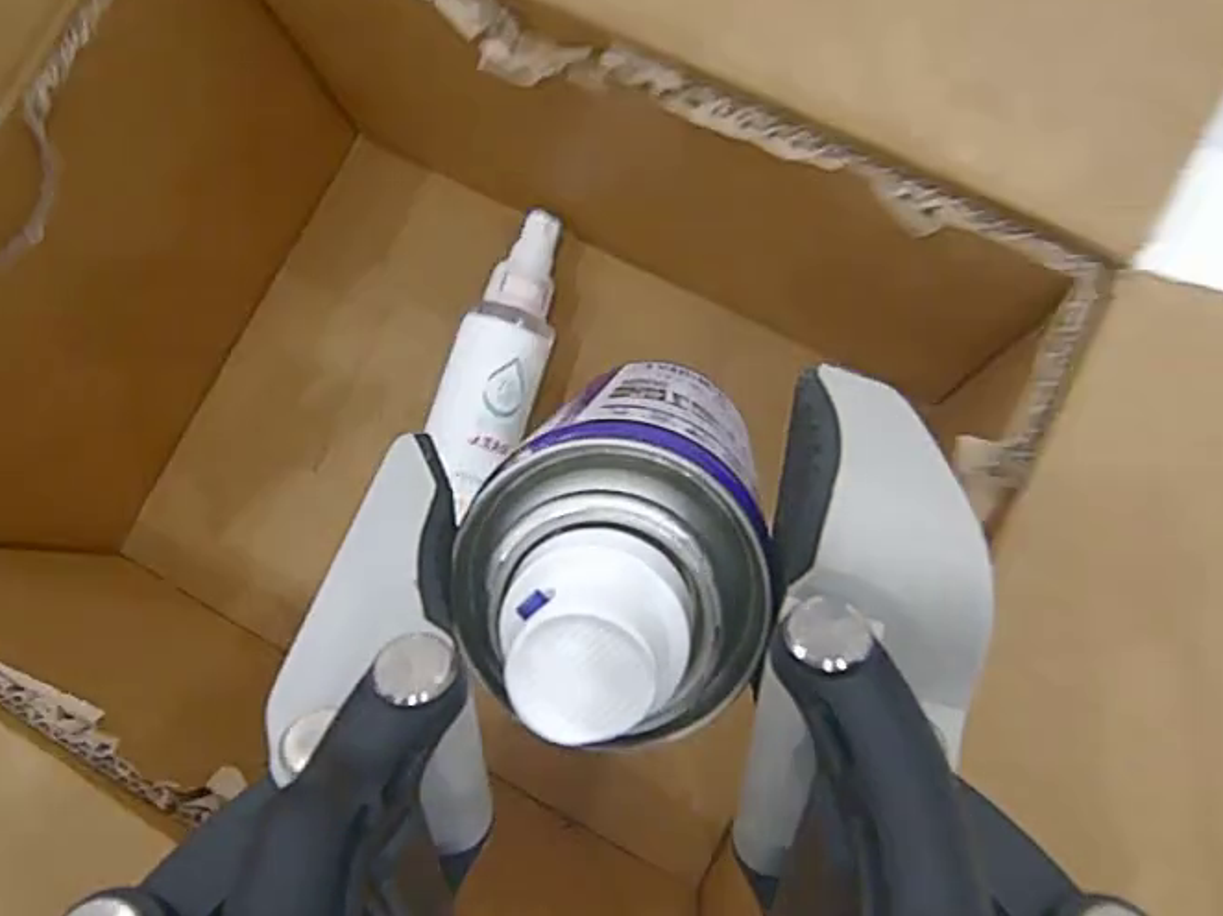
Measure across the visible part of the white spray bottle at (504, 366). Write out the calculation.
Real size ≈ 3.8 cm
Edge pixels: (451, 349), (542, 379)
Size in the image = √((542 - 451)² + (379 - 349)²) = 96 px
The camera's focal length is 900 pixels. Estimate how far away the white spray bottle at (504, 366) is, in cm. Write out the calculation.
Depth = focal length × real size / size in the image = 900 × 3.8 / 96 = 35.6 cm
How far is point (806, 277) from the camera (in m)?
0.317
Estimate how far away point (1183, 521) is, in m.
0.206
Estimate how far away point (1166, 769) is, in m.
0.192
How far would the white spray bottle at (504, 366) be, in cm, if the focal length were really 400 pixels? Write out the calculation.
Depth = focal length × real size / size in the image = 400 × 3.8 / 96 = 15.8 cm
